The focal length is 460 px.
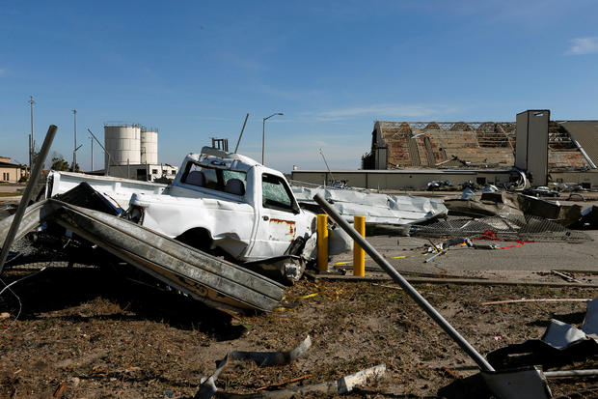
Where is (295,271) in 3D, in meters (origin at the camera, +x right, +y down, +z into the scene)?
(-0.05, 1.02, 6.55)

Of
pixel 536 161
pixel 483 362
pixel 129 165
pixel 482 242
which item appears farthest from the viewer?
pixel 536 161

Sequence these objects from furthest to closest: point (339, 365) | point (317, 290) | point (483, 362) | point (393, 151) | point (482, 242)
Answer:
point (393, 151) > point (482, 242) > point (317, 290) > point (339, 365) > point (483, 362)

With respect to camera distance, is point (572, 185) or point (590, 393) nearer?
point (590, 393)

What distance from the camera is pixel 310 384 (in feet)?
11.7

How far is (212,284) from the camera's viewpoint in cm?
473

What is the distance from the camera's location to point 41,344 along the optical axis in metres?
4.31

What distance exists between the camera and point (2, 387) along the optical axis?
3459 mm

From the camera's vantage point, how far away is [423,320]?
17.7 ft

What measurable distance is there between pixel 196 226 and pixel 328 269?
11.8ft

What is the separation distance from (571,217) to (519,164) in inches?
1364

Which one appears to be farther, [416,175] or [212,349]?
[416,175]

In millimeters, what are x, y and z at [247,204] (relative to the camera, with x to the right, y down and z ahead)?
(-703, 66, 6328)

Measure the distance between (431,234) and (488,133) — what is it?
51124mm

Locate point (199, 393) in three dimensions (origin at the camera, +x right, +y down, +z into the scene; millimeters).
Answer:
(-704, 1367, 3275)

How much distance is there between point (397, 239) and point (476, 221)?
9.03ft

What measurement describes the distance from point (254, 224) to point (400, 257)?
185 inches

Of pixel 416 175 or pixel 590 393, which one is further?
pixel 416 175

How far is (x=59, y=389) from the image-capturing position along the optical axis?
344cm

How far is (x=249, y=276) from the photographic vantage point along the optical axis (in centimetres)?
494

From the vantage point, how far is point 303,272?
292 inches

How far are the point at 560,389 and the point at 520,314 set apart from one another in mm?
2337

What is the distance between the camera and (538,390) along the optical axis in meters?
3.04
